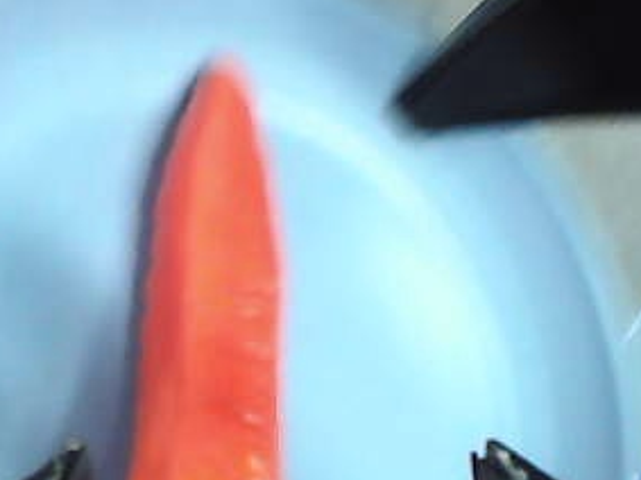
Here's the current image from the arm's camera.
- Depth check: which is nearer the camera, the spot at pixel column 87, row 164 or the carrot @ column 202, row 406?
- The carrot @ column 202, row 406.
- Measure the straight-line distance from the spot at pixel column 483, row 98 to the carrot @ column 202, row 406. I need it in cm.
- 9 centimetres.
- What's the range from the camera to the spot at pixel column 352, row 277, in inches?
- 11 inches.
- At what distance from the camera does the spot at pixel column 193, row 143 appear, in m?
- 0.24 metres.
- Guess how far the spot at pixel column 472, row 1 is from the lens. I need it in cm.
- 40 centimetres.
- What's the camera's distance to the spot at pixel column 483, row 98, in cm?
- 22 centimetres.
